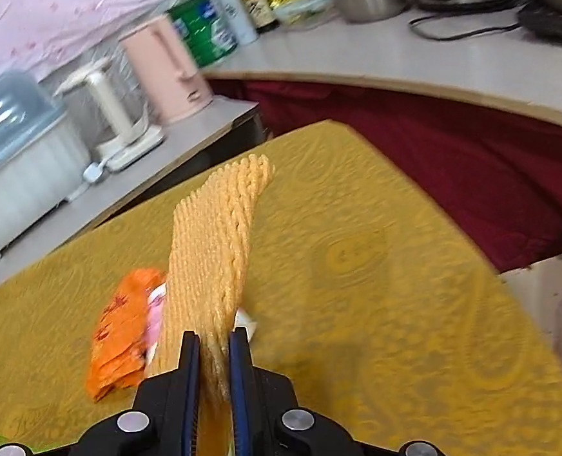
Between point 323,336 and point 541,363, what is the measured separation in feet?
0.532

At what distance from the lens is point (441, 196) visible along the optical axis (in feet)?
2.396

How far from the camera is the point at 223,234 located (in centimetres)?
16.0

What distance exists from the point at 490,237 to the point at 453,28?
0.388 m

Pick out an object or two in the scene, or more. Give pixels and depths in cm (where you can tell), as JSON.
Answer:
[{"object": "counter", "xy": [439, 64], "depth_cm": 50.9}, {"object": "orange foam net sleeve", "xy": [214, 257]}, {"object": "pink kettle", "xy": [165, 71], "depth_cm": 81.3}]

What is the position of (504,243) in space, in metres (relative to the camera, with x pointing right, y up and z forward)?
(0.432, -0.025, 0.682)

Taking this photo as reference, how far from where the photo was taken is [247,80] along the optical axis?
84.3cm

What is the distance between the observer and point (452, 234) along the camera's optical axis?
323mm

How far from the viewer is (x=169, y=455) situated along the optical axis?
6.6 centimetres

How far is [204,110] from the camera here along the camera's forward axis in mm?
883

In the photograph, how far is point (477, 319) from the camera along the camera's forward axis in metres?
0.253

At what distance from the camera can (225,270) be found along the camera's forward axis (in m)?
0.148

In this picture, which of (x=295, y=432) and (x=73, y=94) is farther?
(x=73, y=94)

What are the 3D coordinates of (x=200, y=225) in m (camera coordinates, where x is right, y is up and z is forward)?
(-0.035, 0.001, 0.170)

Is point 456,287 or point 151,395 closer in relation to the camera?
point 151,395

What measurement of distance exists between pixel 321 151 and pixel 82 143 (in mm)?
554

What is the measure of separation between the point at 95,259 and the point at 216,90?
608mm

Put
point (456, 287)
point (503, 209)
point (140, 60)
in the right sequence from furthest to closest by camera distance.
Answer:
point (140, 60) > point (503, 209) > point (456, 287)
